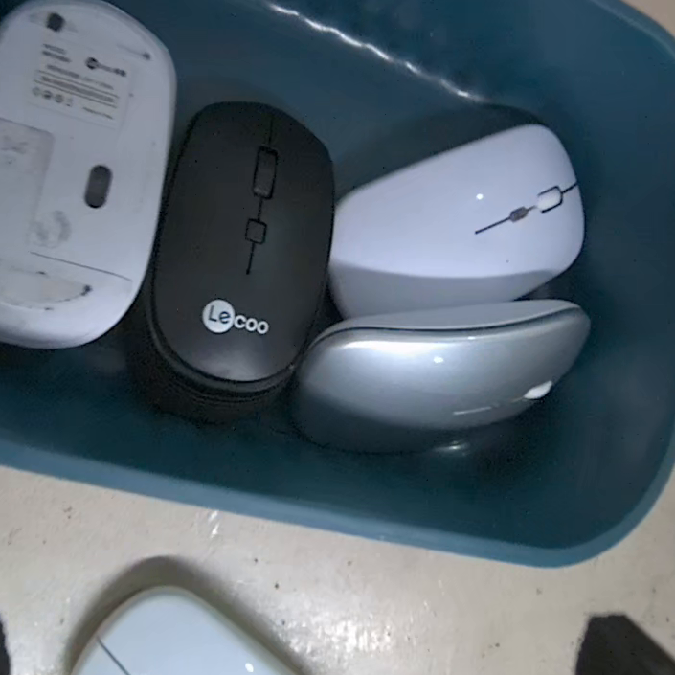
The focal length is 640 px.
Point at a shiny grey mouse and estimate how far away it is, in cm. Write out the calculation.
Pixel: (438, 367)
Edge pixels: (434, 311), (448, 433)
Span in the image = √((448 − 434)² + (433 − 311)²) = 123 px
True span ≈ 4.4 cm
Distance = focal length × true span / span in the image = 640 × 4.4 / 123 = 22.9 cm
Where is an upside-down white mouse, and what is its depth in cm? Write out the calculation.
Pixel: (49, 168)
Edge pixels: (14, 344), (94, 0)
Span in the image = √((94 − 14)² + (344 − 0)²) = 353 px
True span ≈ 9.3 cm
Distance = focal length × true span / span in the image = 640 × 9.3 / 353 = 16.9 cm
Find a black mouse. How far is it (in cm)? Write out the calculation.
Pixel: (243, 237)
Edge pixels: (192, 415), (284, 112)
Span in the image = √((284 − 192)² + (415 − 112)²) = 317 px
True span ≈ 9.7 cm
Distance = focal length × true span / span in the image = 640 × 9.7 / 317 = 19.6 cm
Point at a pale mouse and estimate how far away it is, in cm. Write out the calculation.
Pixel: (458, 221)
Edge pixels: (429, 157), (476, 305)
Span in the image = √((476 − 429)² + (305 − 157)²) = 155 px
True span ≈ 5.2 cm
Distance = focal length × true span / span in the image = 640 × 5.2 / 155 = 21.5 cm
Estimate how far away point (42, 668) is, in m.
0.20
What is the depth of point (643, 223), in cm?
24.1
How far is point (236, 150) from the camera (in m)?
0.20
